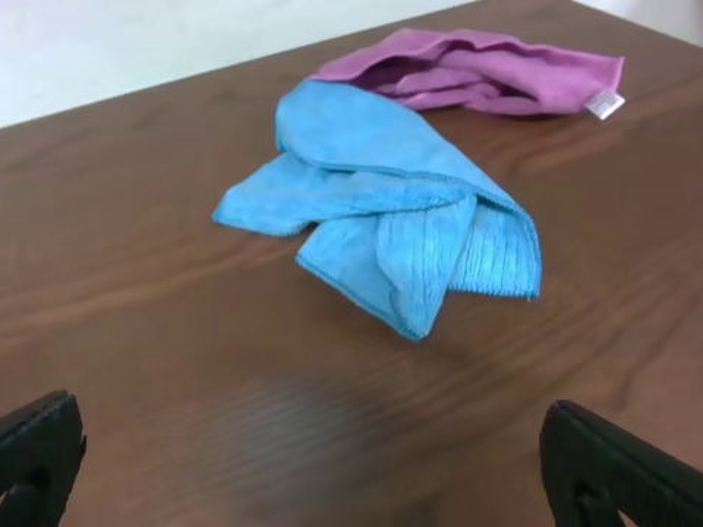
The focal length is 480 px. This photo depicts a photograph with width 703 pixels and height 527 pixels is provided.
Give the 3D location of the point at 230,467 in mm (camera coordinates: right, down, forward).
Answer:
(-60, 101, 231)

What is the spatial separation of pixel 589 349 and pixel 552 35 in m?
0.422

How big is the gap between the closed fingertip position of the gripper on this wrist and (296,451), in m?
0.155

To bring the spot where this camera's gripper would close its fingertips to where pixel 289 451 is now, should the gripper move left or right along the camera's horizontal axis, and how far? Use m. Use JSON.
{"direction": "left", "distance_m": 0.022}

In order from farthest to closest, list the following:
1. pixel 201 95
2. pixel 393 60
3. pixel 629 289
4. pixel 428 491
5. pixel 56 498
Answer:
1. pixel 201 95
2. pixel 393 60
3. pixel 629 289
4. pixel 428 491
5. pixel 56 498

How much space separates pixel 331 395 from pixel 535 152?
10.44 inches

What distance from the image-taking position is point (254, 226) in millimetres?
350

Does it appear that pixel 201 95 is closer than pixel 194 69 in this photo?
Yes

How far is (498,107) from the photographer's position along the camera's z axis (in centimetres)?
43.1

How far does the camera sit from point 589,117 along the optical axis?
0.427 m

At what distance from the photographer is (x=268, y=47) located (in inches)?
23.20

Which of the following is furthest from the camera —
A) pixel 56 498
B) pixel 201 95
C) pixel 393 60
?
pixel 201 95

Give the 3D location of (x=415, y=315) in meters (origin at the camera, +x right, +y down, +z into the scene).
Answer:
(0.035, 0.029, 0.272)

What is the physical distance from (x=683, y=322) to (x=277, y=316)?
0.752 ft

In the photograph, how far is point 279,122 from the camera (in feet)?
1.321

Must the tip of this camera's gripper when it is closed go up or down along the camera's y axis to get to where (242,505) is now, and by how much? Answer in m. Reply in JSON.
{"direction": "down", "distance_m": 0.080}

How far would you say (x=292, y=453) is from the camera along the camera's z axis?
0.235 metres

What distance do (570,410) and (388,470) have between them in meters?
0.156

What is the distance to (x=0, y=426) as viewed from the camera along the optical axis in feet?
0.230

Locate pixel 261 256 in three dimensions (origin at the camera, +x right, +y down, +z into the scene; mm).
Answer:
(-64, -5, 333)

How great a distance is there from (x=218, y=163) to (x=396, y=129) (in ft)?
0.520

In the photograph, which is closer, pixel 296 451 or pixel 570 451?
pixel 570 451

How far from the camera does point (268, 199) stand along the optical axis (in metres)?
0.358

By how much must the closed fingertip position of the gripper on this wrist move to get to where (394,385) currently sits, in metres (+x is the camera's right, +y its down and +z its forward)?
(0.032, 0.031, 0.164)

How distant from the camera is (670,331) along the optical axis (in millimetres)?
275
